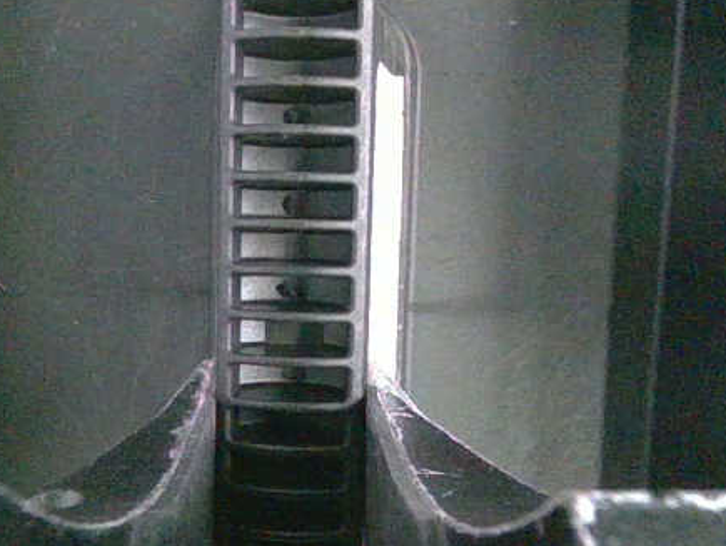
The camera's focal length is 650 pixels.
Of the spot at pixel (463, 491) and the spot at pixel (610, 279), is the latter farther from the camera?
yes
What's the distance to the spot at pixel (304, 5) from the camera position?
11.6 centimeters
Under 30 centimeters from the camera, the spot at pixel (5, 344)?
yes
